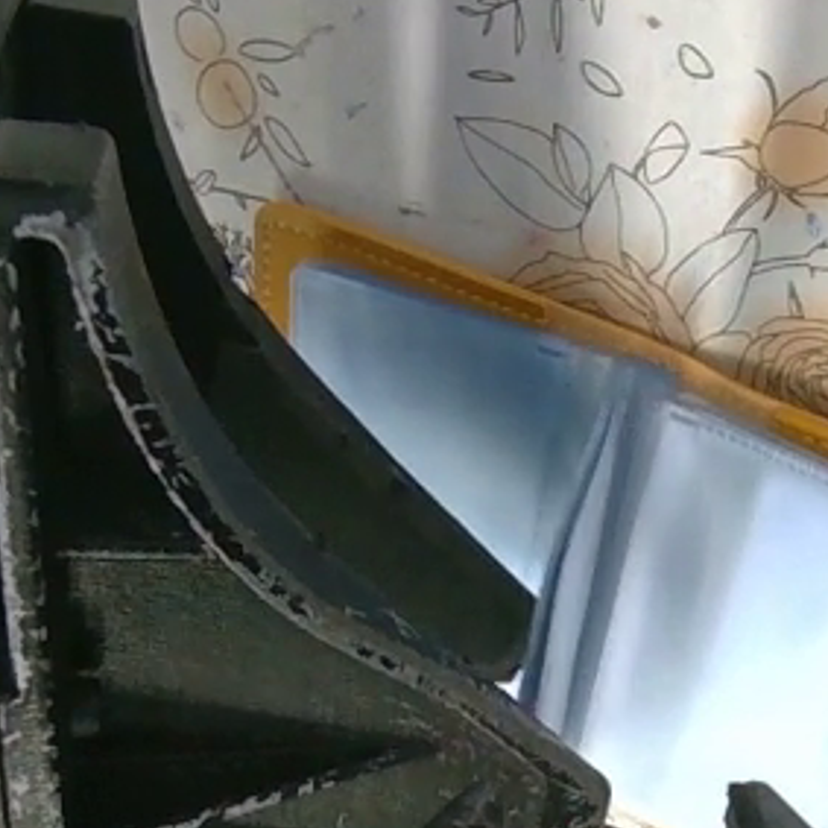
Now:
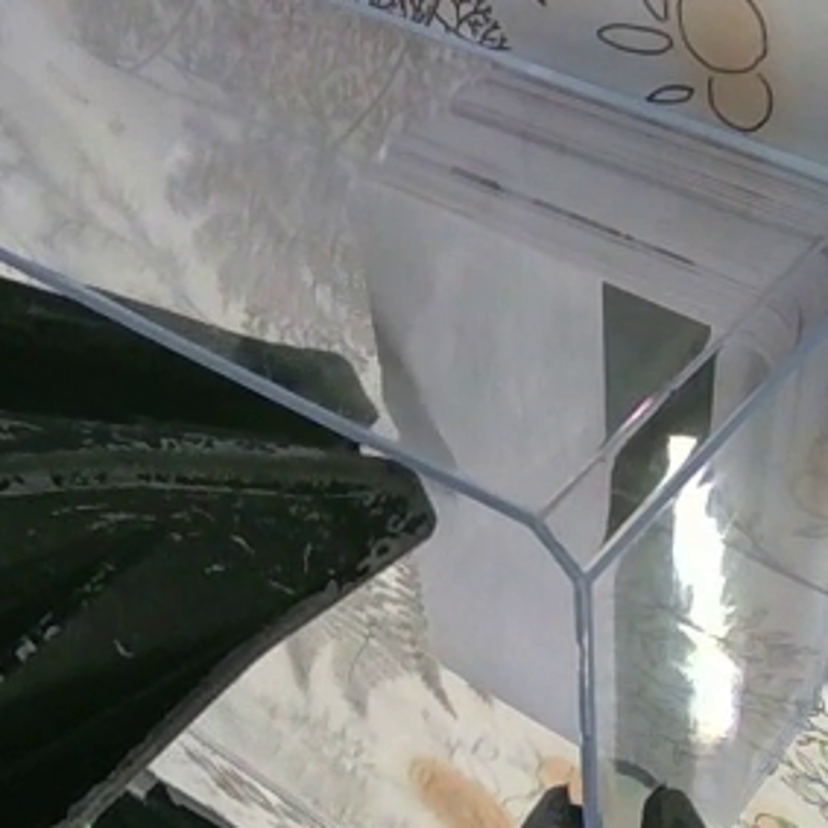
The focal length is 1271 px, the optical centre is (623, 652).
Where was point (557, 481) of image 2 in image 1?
out of view
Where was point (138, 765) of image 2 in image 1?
moved
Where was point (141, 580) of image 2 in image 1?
moved
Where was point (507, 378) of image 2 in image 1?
out of view
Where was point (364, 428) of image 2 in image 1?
out of view
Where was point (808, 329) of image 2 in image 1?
out of view
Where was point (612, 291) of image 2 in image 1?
out of view
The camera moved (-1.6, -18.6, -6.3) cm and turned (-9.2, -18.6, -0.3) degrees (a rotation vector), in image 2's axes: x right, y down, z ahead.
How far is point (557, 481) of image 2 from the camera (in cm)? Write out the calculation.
Same point in image 1: out of view, so can't triangulate
Estimated depth ≈ 13.9 cm
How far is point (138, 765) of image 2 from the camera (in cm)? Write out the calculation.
Same point in image 1: it moved, so can't triangulate
Estimated depth ≈ 15.6 cm
